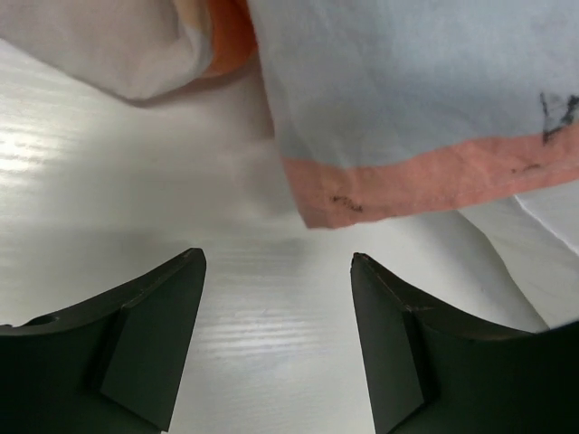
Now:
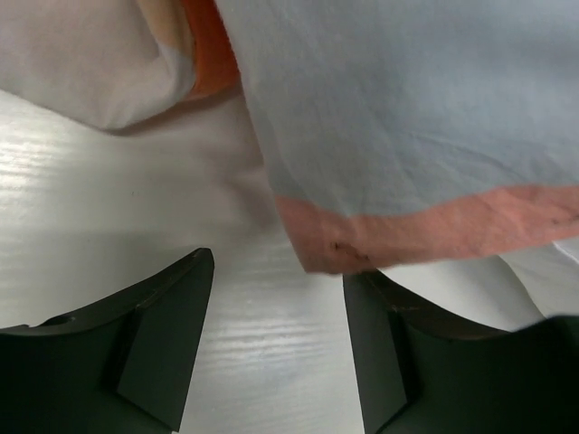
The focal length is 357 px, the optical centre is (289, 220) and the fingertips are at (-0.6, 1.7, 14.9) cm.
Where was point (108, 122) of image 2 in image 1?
[134, 93]
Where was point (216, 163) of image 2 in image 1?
[227, 144]
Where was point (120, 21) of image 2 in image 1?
[146, 7]
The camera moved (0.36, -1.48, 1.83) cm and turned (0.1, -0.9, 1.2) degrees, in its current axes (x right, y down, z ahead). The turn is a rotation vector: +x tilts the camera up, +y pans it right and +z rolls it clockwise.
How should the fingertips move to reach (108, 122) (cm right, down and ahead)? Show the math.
Match in image 1: (134, 93)
Lens distortion: small
Without the rotation = (134, 93) rotated by (-0.1, 0.9, -1.2) degrees = (138, 98)
Parallax in x = 138 - 108 = 30 px
Pixels from centre = 138 - 289 = -151 px
Depth = (focal length * move right - pixels from centre * move ahead) / parallax = (357 * 0.36 - (-151) * 1.83) / 30 = (128.52 - (-276.33)) / 30 = 404.85 / 30 = 13.5 cm
Right of the camera = (x - centre x) * depth / focal length = (108 - 289) * 13.5 / 357 = -6.8 cm
Down from the camera = (y - centre y) * depth / focal length = (122 - 220) * 13.5 / 357 = -3.7 cm
Offset = (right, down, depth) - fingertips = (-6.8, -3.7, 13.5) - (-0.6, 1.7, 14.9) = (-6.2, -5.4, -1.4) cm
Is that point where the fingertips would close? no
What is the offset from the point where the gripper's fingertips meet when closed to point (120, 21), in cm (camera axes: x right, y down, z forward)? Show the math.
Match in image 1: (146, 7)
Lens distortion: small
Without the rotation = (146, 7) rotated by (-0.1, 0.9, -1.2) degrees = (148, 12)
Parallax in x = 148 - 120 = 28 px
Pixels from centre = 148 - 289 = -141 px
Depth = (focal length * move right - pixels from centre * move ahead) / parallax = (357 * 0.36 - (-141) * 1.83) / 28 = (128.52 - (-258.03)) / 28 = 386.55 / 28 = 13.8 cm
Right of the camera = (x - centre x) * depth / focal length = (120 - 289) * 13.8 / 357 = -6.5 cm
Down from the camera = (y - centre y) * depth / focal length = (21 - 220) * 13.8 / 357 = -7.7 cm
Offset = (right, down, depth) - fingertips = (-6.5, -7.7, 13.8) - (-0.6, 1.7, 14.9) = (-5.9, -9.4, -1.1) cm
Is that point where the fingertips would close? no
